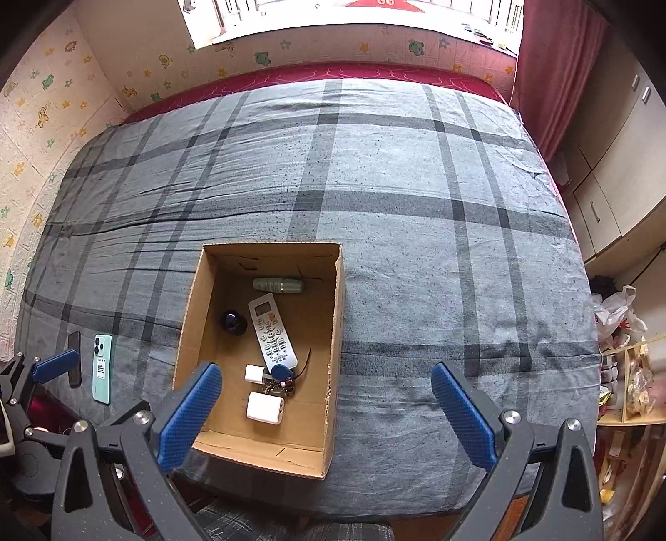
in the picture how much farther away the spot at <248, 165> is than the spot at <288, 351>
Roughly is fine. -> 188 millimetres
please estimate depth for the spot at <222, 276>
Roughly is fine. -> 425 millimetres
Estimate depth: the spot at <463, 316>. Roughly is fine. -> 393 millimetres
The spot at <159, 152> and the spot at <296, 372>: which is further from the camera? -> the spot at <159, 152>
